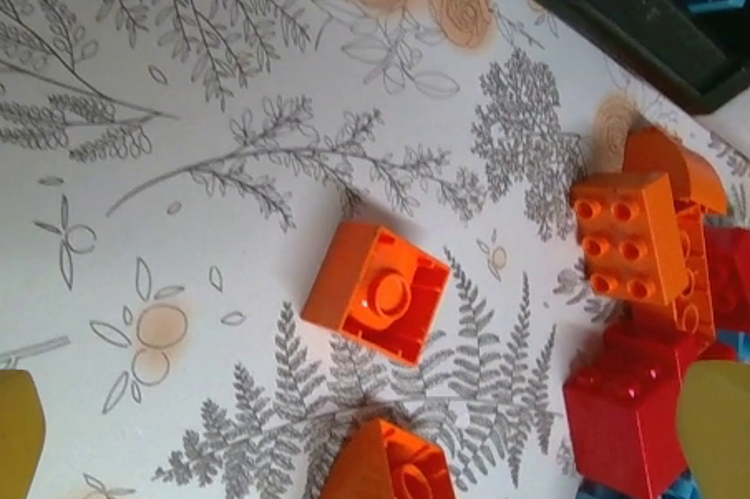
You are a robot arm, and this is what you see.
(1) To centre the red lego at (x=737, y=274) in a zoomed-in view, which direction should the image itself be dragged, right or left?
Solution: left
(2) A mislabeled point sits on the stray orange brick at (x=377, y=294) although it was supposed to mark the red lego at (x=737, y=274). Is the mistake an offset to the right or left?
Solution: left
